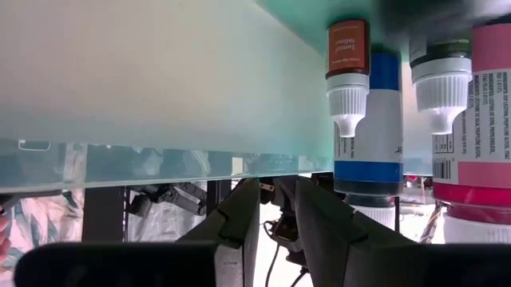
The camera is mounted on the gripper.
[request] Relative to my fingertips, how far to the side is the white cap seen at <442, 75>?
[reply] The side-to-side move that centers the gripper on the white cap seen at <442, 75> is 2.1 in to the right.
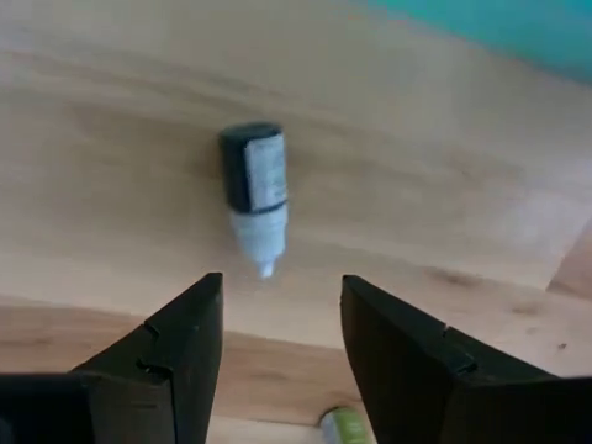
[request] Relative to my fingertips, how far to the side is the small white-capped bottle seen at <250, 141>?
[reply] The side-to-side move that centers the gripper on the small white-capped bottle seen at <250, 141> is 0.4 in to the left.
